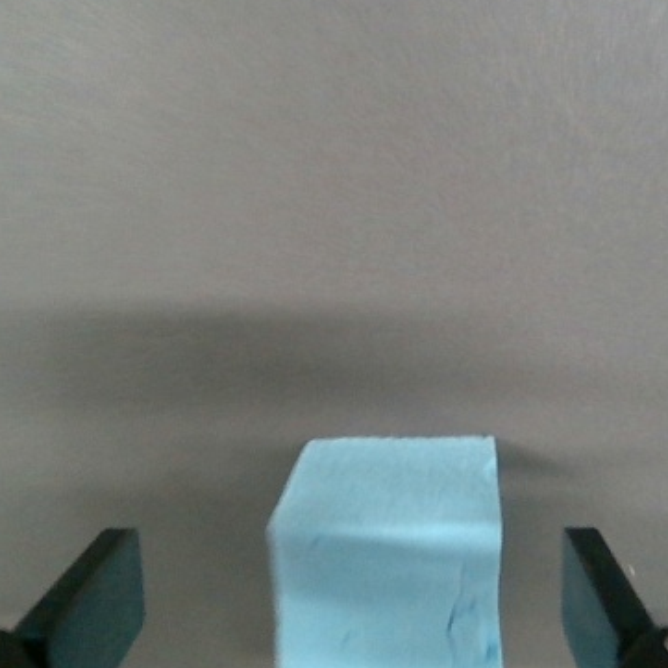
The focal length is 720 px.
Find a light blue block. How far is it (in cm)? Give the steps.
Location: (385, 530)
Endpoints: (274, 594), (496, 588)
Size in pixels = √((496 - 274)² + (594 - 588)²) = 222 px
Physical size ≈ 5.3 cm
Depth = focal length × physical size / size in pixels = 720 × 5.3 / 222 = 17.2 cm
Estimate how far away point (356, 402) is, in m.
0.227
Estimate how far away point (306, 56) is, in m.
0.211
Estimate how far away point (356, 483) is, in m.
0.192
